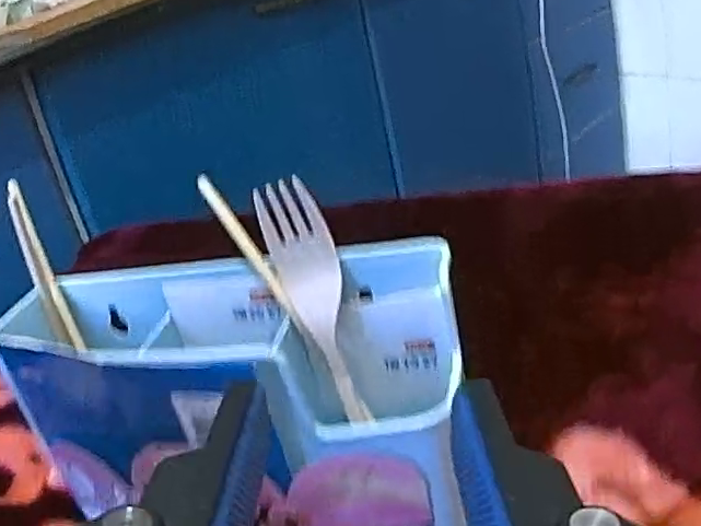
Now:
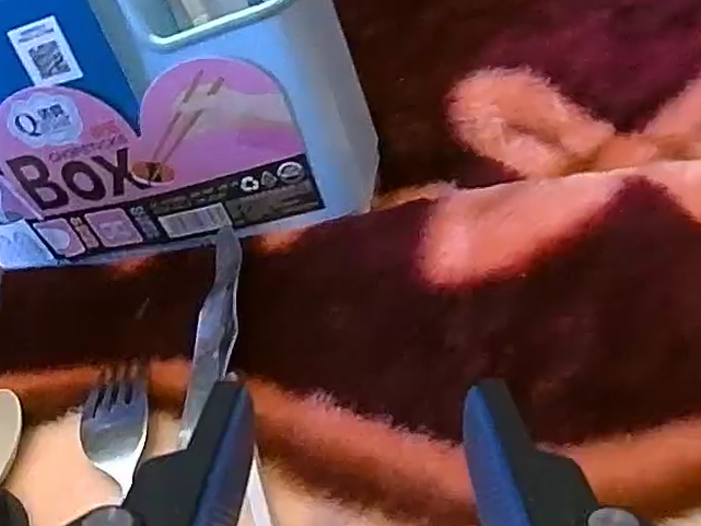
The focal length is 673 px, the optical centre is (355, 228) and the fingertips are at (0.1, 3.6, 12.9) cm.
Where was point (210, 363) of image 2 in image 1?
out of view
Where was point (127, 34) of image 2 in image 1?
[293, 425]
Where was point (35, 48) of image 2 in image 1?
[196, 413]
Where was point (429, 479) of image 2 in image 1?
out of view
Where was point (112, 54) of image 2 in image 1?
[275, 438]
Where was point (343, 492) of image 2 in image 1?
out of view
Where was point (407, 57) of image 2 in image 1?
[508, 393]
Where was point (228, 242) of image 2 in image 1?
out of view
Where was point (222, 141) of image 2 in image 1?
[362, 512]
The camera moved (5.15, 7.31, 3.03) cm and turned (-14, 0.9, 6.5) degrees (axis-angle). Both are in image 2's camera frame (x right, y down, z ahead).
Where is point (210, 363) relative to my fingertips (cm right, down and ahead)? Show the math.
In image 1: out of view, so can't triangulate
Depth by eye ≈ 19.6 cm
Right of the camera ≈ -4.3 cm
Down from the camera ≈ 4.1 cm
Offset = (right, down, depth) - fingertips = (-4.3, 4.1, 19.6) - (0.1, 3.6, 12.9) = (-4.4, 0.5, 6.7) cm
Would closing now pinch that exact spot? no
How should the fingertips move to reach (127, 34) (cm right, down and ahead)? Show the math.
In image 1: (293, 425)
Lens distortion: too large to triangulate
Depth by eye ≈ 19.3 cm
Right of the camera ≈ -7.0 cm
Down from the camera ≈ -6.0 cm
Offset = (right, down, depth) - fingertips = (-7.0, -6.0, 19.3) - (0.1, 3.6, 12.9) = (-7.1, -9.6, 6.4) cm
Would closing now pinch that exact spot? no
